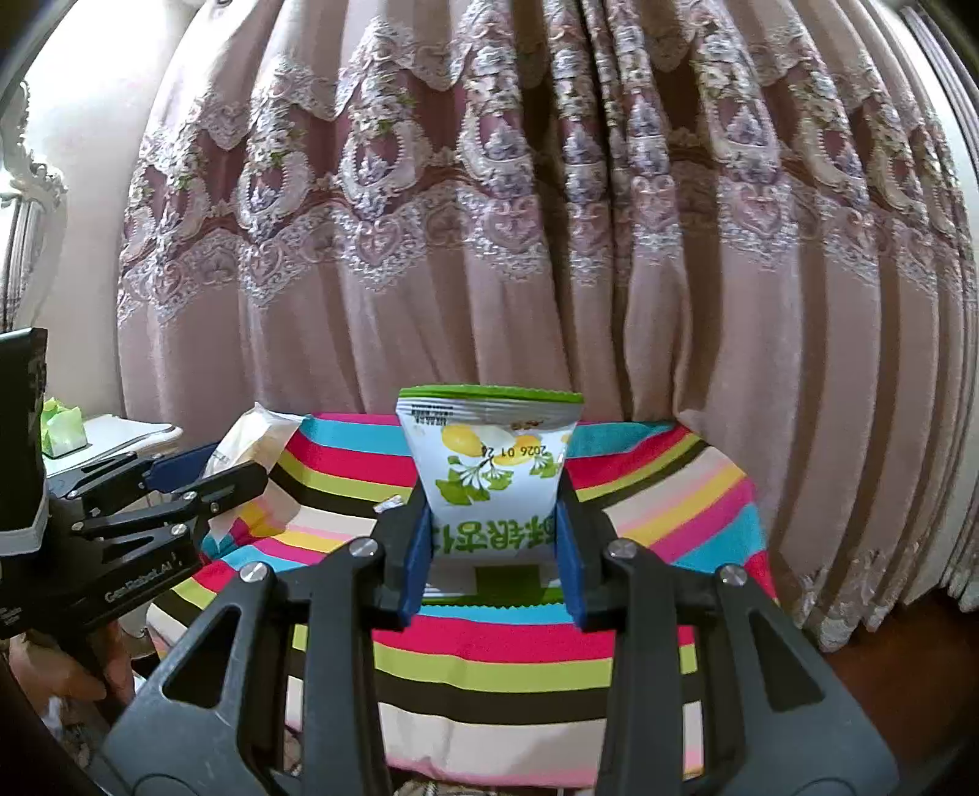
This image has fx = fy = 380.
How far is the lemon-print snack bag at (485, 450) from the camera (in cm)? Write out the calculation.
True size ≈ 5.1 cm
Edges: (477, 564), (490, 387)
Apparent size = √((490 − 477)² + (564 − 387)²) = 177 px
Distance = focal length × true size ÷ apparent size = 380 × 5.1 ÷ 177 = 10.9 cm
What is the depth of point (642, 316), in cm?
60.1
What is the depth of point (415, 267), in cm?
68.6
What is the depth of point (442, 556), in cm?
9.6
